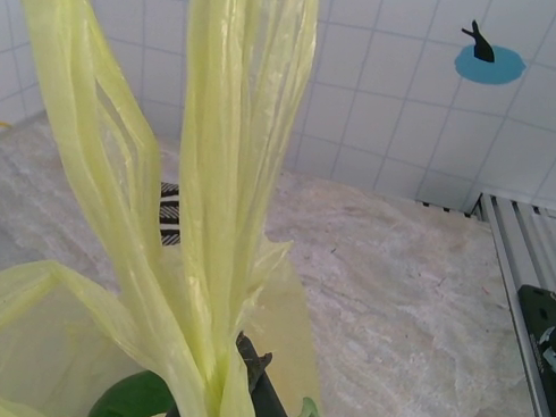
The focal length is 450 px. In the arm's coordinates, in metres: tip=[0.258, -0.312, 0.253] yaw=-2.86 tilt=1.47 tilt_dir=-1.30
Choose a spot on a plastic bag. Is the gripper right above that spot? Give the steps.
Plastic bag: pixel (17, 359)
Where the gripper would land: below the picture
Error right in the picture ≈ -0.139 m
Error up in the picture ≈ 0.159 m
Picture right, in the arm's axes = (cos(yaw), sin(yaw)) = (cos(-2.86), sin(-2.86)) = (-0.961, -0.278)
Picture up, in the arm's axes = (-sin(yaw), cos(yaw)) = (0.278, -0.961)
Move = error right * picture right + error up * picture up = -0.139 * (-0.961, -0.278) + 0.159 * (0.278, -0.961) = (0.178, -0.114) m
Goal = tip + move = (0.258, -0.312) + (0.178, -0.114) = (0.436, -0.426) m
Length of the move = sqrt(0.178^2 + (-0.114)^2) = 0.211 m
Lined up (within 0.02 m)? 0.211 >= 0.02, so no
